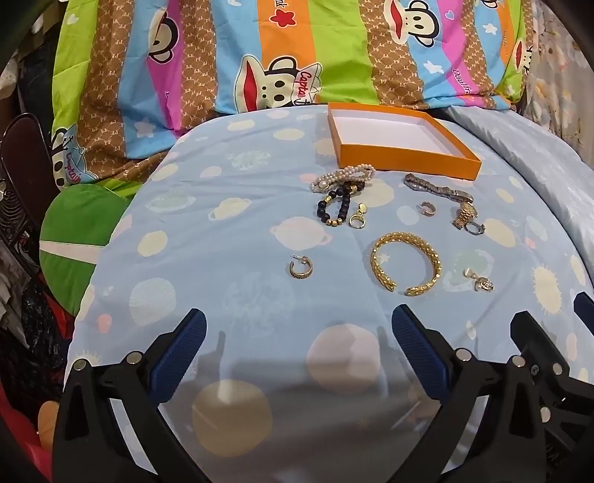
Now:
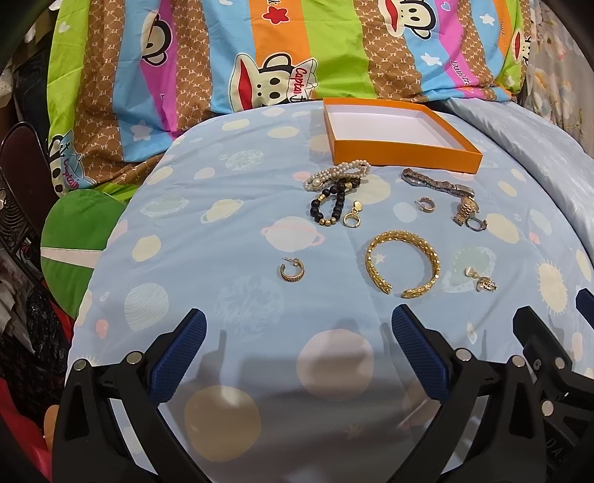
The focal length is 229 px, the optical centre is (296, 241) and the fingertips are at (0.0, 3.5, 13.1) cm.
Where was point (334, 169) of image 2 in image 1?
[340, 172]
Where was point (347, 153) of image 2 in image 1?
[352, 157]
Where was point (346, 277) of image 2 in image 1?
[352, 275]
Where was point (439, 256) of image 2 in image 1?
[440, 257]
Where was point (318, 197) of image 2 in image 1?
[324, 199]
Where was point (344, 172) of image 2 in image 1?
[349, 176]
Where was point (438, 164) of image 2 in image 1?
[439, 170]
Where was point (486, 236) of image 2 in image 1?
[484, 240]
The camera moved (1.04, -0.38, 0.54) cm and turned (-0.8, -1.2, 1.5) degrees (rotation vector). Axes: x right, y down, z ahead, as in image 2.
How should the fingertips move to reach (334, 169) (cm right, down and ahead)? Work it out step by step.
In image 1: (340, 172)
Lens distortion: small
Corrected for the turn = (340, 172) rotated by (0.8, 1.2, -1.5) degrees = (343, 167)
Shift in x = 343 − 334 = 9 px, too small to triangulate
Depth ≈ 22.0 cm
Right of the camera ≈ 3.7 cm
Down from the camera ≈ -7.3 cm
Offset = (right, down, depth) − fingertips = (3.7, -7.3, 22.0) − (0.0, 3.5, 13.1) = (3.7, -10.8, 8.9) cm
Would the fingertips close on that exact spot? no
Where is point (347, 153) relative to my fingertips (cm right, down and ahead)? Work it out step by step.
In image 1: (352, 157)
Lens distortion: small
Corrected for the turn = (352, 157) rotated by (0.8, 1.2, -1.5) degrees = (355, 151)
Shift in x = 355 − 347 = 8 px, too small to triangulate
Depth ≈ 24.0 cm
Right of the camera ≈ 5.7 cm
Down from the camera ≈ -9.9 cm
Offset = (right, down, depth) − fingertips = (5.7, -9.9, 24.0) − (0.0, 3.5, 13.1) = (5.7, -13.4, 10.9) cm
Would the fingertips close on that exact spot? no
